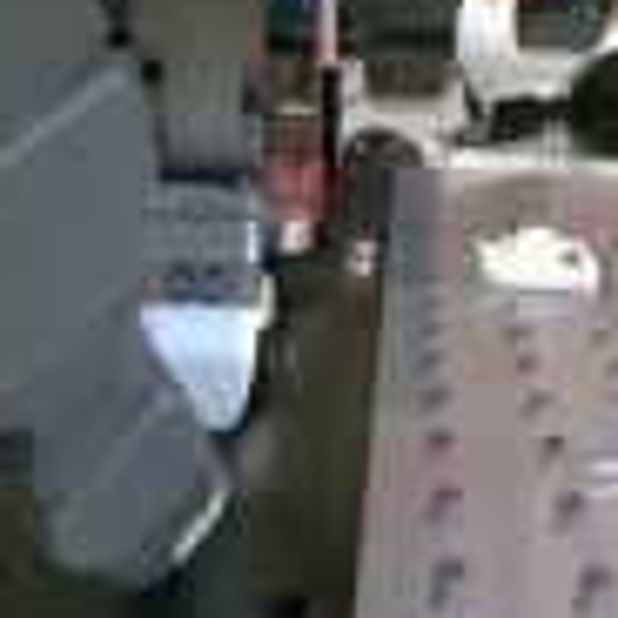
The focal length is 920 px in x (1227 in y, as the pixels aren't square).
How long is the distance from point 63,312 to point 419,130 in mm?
1210

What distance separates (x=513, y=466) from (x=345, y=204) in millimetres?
214

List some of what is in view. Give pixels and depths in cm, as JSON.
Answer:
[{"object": "bar", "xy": [312, 487], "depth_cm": 16.5}]

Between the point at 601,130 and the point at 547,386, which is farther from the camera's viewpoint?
the point at 601,130

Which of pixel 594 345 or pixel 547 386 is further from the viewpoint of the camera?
pixel 594 345

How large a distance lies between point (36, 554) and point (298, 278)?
150 millimetres

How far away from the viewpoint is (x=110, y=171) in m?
0.080

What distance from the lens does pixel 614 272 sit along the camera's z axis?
0.334 m

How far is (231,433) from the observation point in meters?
0.170

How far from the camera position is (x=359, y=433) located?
185mm

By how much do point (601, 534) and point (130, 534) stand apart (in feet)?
0.328

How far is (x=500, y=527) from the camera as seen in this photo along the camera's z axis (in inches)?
6.69

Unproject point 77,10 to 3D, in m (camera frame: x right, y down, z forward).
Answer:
(-0.017, -0.017, 0.072)

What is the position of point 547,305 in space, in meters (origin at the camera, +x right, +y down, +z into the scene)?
(0.078, -0.001, 0.296)

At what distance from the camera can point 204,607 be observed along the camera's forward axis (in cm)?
13.3

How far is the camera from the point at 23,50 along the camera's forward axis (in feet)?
0.230

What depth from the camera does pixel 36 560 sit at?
14.5 cm
